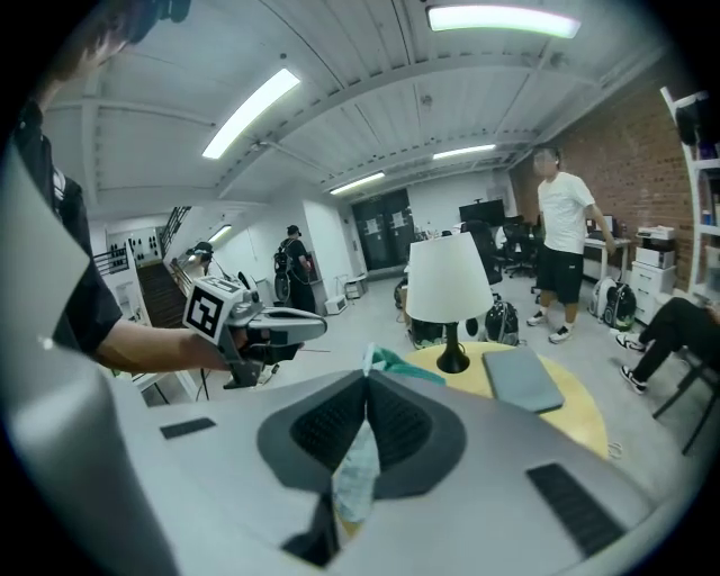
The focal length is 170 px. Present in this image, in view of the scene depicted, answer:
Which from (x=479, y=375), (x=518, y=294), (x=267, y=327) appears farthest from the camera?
(x=518, y=294)

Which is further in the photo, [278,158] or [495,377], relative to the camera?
[278,158]

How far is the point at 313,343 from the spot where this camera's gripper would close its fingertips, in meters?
2.485

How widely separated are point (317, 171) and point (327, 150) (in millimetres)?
731

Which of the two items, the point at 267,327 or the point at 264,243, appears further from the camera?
the point at 264,243

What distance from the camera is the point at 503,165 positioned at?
328.4cm

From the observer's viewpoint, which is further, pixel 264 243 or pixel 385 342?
pixel 264 243

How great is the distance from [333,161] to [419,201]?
275.5 cm

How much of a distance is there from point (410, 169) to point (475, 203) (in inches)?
82.44

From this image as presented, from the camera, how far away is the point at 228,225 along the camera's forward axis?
3.409 m

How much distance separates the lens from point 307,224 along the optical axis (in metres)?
3.253

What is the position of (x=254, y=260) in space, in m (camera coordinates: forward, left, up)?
(4.003, 2.967, 0.687)

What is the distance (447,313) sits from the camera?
1.058 feet

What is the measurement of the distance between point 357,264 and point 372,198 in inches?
84.38

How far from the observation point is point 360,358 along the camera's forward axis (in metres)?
1.786

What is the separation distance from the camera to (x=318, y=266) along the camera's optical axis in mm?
3394

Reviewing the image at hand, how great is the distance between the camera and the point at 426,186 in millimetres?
4354

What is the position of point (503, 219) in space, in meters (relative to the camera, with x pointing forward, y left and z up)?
(3.736, -3.763, 1.826)

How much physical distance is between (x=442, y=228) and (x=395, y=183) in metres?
1.853

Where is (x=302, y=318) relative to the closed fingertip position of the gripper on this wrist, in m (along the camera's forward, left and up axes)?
(0.135, 0.089, 0.004)

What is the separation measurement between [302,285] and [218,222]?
355.9cm

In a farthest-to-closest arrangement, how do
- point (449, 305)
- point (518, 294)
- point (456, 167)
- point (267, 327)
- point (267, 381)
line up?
1. point (456, 167)
2. point (518, 294)
3. point (267, 381)
4. point (449, 305)
5. point (267, 327)

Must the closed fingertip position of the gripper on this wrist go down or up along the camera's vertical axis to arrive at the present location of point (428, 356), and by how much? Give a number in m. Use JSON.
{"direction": "down", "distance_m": 0.180}

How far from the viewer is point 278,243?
3.604 metres

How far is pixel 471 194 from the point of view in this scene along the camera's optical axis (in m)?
4.008

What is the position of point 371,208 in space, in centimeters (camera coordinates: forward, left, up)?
(501.5, -16.7, 242.7)

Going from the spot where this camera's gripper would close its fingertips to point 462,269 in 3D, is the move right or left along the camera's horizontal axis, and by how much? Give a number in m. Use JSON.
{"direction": "right", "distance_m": 0.202}
